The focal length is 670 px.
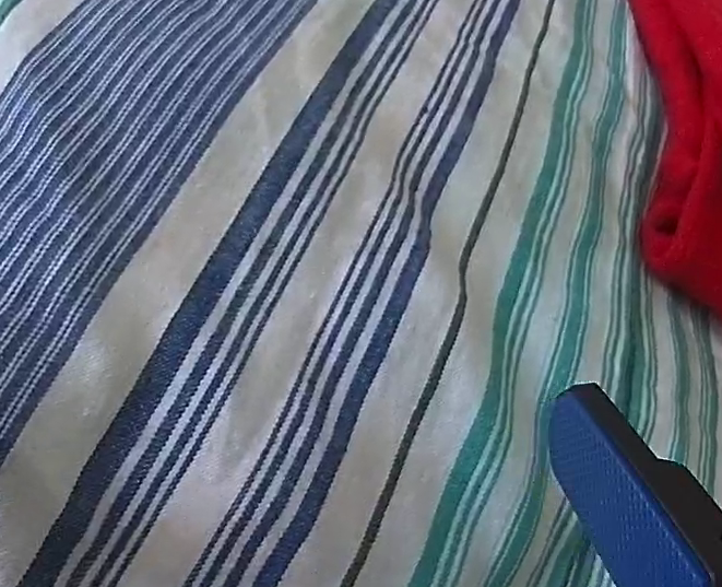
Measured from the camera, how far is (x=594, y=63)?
24.4cm

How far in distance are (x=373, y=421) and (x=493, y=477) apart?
0.109ft

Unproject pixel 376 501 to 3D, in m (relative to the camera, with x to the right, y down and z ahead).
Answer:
(0.004, 0.045, 0.140)

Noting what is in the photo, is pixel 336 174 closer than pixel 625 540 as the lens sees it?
No

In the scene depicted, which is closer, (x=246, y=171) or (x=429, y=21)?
(x=246, y=171)

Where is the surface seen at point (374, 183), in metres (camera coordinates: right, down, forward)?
(0.004, -0.028, 0.172)

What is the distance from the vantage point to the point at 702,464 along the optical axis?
0.18 meters

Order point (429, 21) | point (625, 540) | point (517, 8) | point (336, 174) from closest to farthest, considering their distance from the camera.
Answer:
1. point (625, 540)
2. point (336, 174)
3. point (429, 21)
4. point (517, 8)

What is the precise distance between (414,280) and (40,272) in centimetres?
8.7

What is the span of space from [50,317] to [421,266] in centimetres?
8.8

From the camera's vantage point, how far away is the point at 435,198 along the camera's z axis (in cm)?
17.8

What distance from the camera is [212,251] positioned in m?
0.15

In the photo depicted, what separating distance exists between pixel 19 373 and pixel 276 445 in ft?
0.18

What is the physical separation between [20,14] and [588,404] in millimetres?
161

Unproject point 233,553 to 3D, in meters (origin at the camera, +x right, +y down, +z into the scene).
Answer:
(-0.023, 0.052, 0.124)

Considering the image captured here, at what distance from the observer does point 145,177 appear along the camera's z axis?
0.15 meters

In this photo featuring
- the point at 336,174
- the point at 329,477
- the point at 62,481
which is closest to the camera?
the point at 62,481

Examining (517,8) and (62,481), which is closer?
(62,481)

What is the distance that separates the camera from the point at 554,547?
0.503 ft

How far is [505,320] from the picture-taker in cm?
17.3

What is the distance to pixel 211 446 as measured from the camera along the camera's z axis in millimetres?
130

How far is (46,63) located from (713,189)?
217 mm

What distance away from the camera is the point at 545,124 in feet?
0.70
